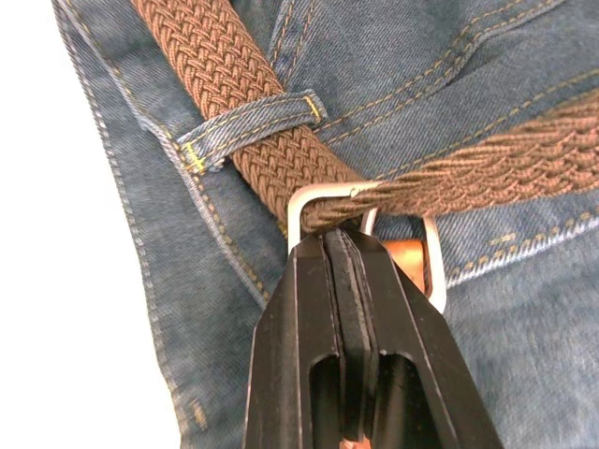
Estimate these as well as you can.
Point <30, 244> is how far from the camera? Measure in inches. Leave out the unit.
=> 5.4
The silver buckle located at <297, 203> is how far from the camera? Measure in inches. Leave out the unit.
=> 3.7
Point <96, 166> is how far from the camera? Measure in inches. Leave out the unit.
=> 5.5
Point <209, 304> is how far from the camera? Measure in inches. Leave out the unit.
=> 4.4
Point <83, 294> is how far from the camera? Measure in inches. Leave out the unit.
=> 4.9
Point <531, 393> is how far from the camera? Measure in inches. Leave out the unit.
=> 3.6
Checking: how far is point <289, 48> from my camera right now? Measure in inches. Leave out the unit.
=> 5.1
